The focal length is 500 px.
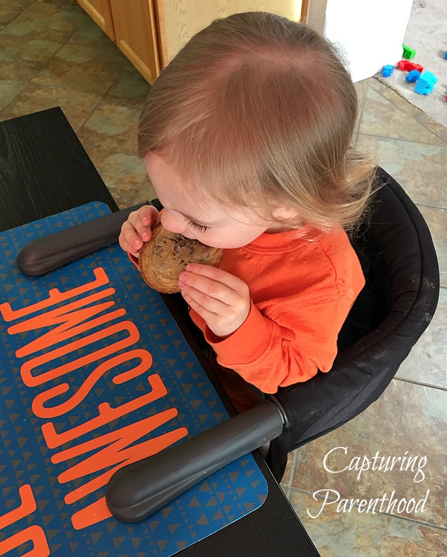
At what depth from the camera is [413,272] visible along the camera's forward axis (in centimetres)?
70

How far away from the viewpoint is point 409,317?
664mm

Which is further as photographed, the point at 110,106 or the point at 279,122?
the point at 110,106

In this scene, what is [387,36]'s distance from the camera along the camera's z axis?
2.13 m

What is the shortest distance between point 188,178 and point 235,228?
96 millimetres

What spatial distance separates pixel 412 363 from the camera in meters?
1.40

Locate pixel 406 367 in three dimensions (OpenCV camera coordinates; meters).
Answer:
(0.51, 0.25, 1.39)

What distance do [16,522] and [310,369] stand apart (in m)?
0.40

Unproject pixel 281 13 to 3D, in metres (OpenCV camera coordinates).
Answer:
(0.23, -1.05, 1.97)

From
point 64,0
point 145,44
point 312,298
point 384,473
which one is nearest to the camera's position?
point 312,298

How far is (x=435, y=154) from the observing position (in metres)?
1.96

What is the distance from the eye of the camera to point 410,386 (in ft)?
4.46

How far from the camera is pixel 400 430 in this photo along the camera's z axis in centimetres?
129

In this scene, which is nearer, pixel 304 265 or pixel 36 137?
pixel 304 265

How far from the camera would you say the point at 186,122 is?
1.81ft

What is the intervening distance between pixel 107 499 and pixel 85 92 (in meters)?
2.09

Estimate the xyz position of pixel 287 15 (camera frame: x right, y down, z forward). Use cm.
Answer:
(25, -105, 199)

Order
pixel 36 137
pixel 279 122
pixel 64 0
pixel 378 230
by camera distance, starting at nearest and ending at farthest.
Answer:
pixel 279 122 → pixel 378 230 → pixel 36 137 → pixel 64 0

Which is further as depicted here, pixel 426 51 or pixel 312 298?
pixel 426 51

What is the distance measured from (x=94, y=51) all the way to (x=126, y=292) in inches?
83.2

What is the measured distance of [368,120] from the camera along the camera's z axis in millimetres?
2078

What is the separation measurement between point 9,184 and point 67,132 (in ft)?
0.55

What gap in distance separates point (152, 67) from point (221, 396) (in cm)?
176
